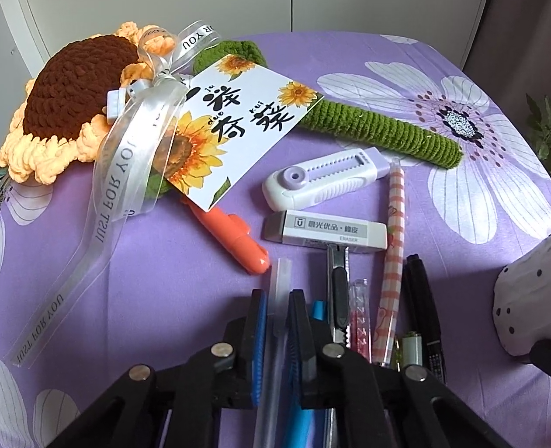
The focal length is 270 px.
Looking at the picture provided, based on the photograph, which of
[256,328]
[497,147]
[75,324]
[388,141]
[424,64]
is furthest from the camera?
[424,64]

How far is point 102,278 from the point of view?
0.134 m

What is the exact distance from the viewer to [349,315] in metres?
0.115

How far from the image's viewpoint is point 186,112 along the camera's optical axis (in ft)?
0.515

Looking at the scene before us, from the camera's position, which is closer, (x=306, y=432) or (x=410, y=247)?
(x=306, y=432)

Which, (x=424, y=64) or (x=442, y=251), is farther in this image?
(x=424, y=64)

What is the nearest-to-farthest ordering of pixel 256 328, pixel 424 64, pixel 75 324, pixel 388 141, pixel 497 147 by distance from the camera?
pixel 256 328, pixel 75 324, pixel 388 141, pixel 497 147, pixel 424 64

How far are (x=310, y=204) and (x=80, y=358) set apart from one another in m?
0.162

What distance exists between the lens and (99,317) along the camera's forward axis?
122 mm

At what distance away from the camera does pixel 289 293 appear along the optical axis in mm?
125

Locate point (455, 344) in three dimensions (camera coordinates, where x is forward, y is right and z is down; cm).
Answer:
(10.8, 9.6, 6.3)

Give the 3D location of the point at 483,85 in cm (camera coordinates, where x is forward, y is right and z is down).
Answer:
(54.7, 62.5, -42.9)

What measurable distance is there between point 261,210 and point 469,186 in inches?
6.04

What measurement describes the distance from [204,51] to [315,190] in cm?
15.9

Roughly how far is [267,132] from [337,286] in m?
0.095

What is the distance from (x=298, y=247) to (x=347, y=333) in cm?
5.2

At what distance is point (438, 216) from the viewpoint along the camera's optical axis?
0.487 feet

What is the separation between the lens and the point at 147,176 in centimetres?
13.3

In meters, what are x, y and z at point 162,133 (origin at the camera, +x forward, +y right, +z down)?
(0.129, -0.060, -0.048)

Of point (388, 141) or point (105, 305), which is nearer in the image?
point (105, 305)

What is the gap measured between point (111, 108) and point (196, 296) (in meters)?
0.137

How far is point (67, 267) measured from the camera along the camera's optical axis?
13.8cm

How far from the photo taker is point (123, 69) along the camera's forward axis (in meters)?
0.168
